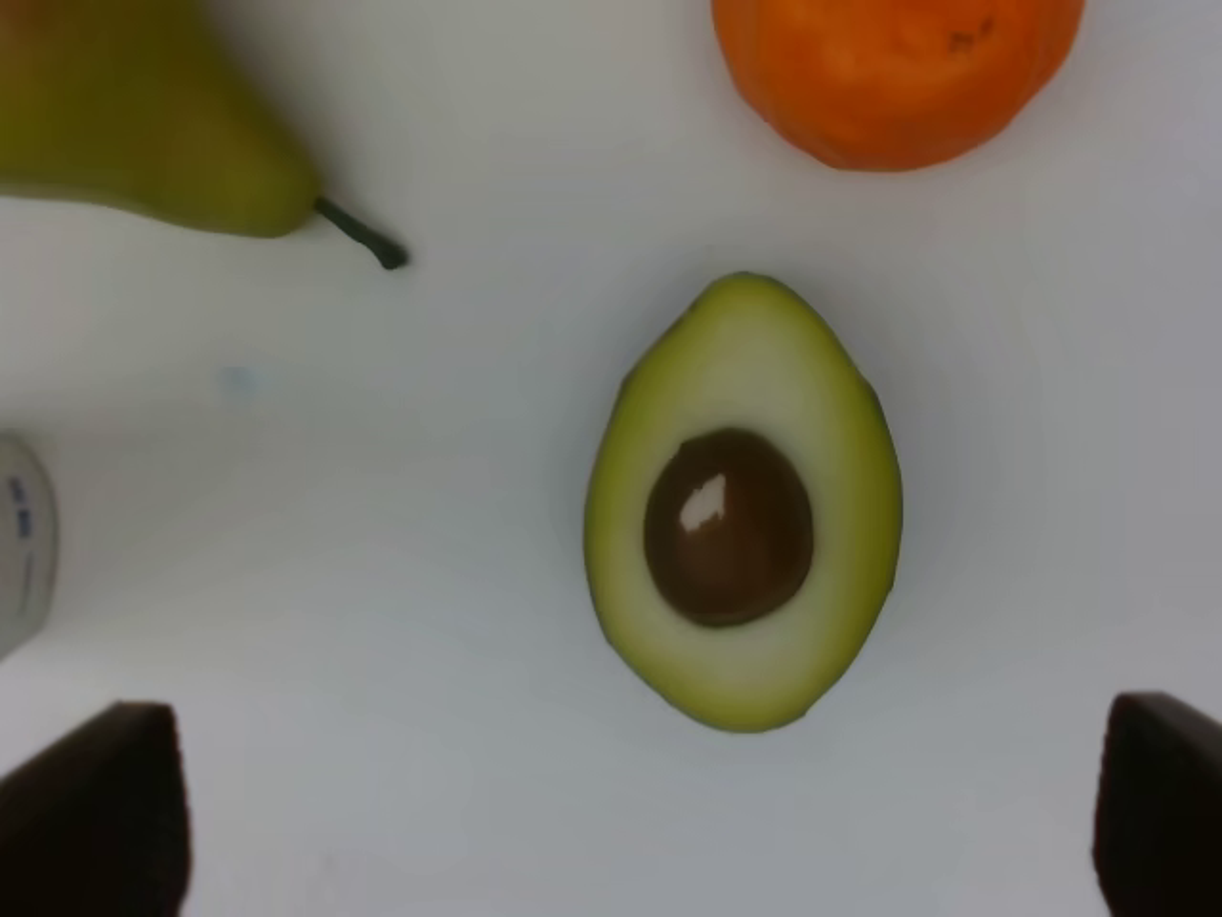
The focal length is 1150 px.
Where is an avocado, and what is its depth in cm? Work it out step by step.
Pixel: (743, 501)
Edge pixels: (615, 650), (867, 384)
Span in pixels = √((867 - 615)² + (650 - 384)²) = 366 px
True span ≈ 7.7 cm
Distance = focal length · true span / span in pixels = 1150 · 7.7 / 366 = 24.2 cm
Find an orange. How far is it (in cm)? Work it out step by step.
Pixel: (898, 67)
Edge pixels: (736, 85), (1043, 85)
Span in pixels = 1043 - 736 = 307 px
True span ≈ 6.1 cm
Distance = focal length · true span / span in pixels = 1150 · 6.1 / 307 = 22.9 cm
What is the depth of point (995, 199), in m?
0.268
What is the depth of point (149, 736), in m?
0.111
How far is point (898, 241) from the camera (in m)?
0.269
